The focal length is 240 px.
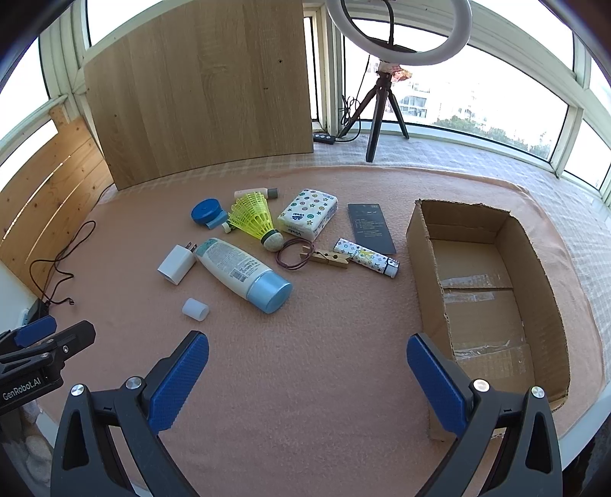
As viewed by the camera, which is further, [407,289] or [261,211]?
[261,211]

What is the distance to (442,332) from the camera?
0.17 m

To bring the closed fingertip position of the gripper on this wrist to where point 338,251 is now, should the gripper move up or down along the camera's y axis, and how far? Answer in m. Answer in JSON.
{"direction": "up", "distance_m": 0.054}

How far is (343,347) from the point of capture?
0.735 feet

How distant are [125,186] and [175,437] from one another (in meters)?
0.62

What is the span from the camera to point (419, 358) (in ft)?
0.29

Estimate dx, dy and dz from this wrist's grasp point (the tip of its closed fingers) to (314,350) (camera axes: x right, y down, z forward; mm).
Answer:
(6, 47, 95)

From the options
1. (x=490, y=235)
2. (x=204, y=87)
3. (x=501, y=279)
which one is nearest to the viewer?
(x=501, y=279)

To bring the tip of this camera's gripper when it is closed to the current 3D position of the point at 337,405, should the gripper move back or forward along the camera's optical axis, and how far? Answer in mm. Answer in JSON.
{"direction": "forward", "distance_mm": 61}

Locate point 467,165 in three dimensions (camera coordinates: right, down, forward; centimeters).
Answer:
(38.1, -23.7, 42.7)

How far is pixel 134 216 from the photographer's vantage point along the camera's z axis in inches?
15.46

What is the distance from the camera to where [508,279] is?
23.8 centimetres

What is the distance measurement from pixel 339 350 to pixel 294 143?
1.336ft

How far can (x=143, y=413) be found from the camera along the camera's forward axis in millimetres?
48

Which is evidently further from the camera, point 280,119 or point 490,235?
point 280,119

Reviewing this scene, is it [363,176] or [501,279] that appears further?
[363,176]

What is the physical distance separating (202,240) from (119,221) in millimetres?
274

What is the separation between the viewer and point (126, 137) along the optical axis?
38.4cm

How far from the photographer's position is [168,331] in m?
0.24

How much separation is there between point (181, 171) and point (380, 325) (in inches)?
20.88

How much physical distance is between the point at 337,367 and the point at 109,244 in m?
0.47

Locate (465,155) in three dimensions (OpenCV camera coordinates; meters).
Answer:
(0.412, -0.288, 0.461)

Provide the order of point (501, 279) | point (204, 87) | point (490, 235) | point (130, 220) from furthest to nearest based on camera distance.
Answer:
point (130, 220), point (204, 87), point (490, 235), point (501, 279)

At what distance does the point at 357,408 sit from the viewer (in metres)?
0.19

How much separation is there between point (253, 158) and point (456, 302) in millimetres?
461

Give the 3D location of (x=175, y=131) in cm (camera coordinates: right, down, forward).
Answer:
(-29.0, -29.6, 40.1)

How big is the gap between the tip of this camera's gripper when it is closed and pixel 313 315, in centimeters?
11.9
